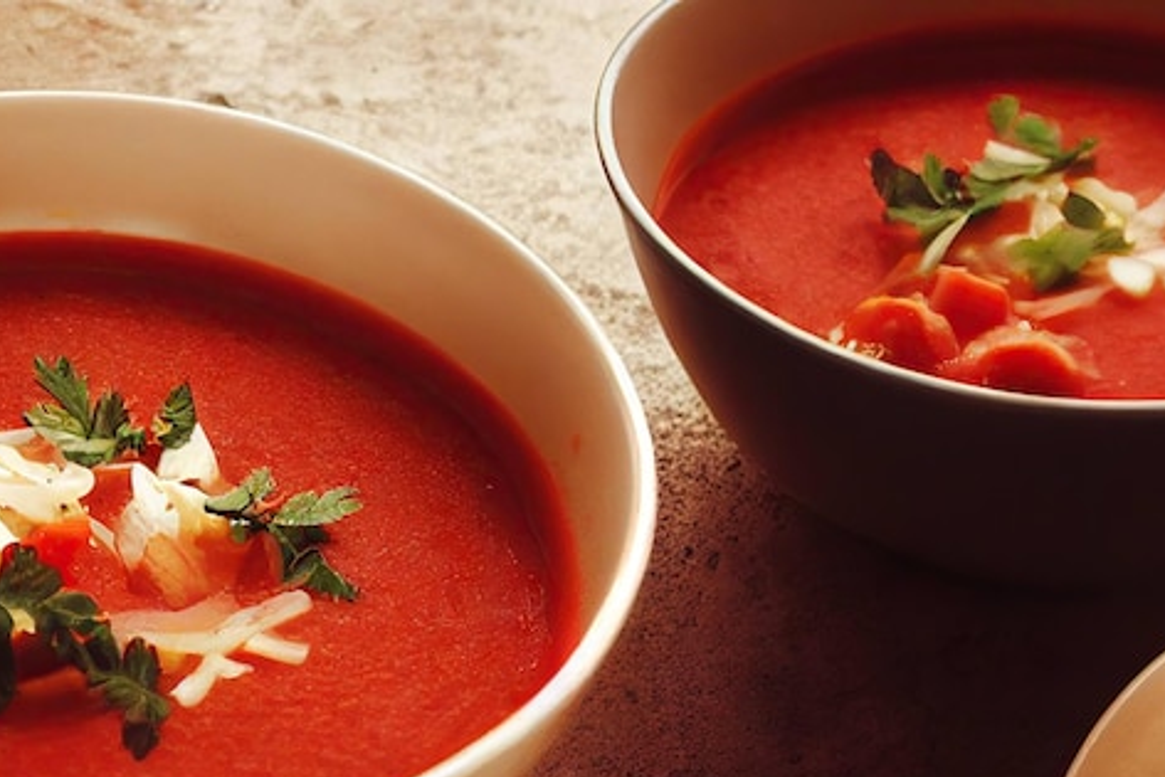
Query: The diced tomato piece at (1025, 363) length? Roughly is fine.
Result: about 2 centimetres
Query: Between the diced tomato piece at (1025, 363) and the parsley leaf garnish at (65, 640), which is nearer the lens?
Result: the parsley leaf garnish
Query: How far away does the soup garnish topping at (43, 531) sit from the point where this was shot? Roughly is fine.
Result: about 43 centimetres
